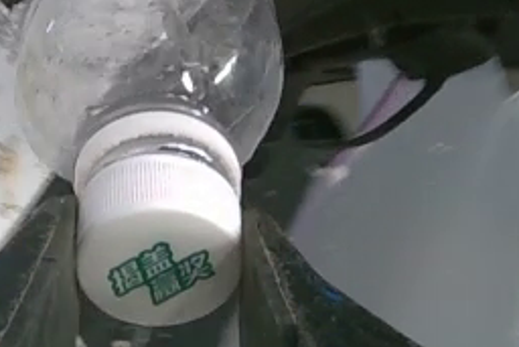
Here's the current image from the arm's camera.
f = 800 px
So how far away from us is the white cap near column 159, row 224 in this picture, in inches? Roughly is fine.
approx. 5 inches

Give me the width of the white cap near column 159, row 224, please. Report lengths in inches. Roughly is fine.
approx. 1 inch

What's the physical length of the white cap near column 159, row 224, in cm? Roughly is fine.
approx. 4 centimetres

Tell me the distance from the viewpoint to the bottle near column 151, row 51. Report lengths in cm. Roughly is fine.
approx. 16 centimetres

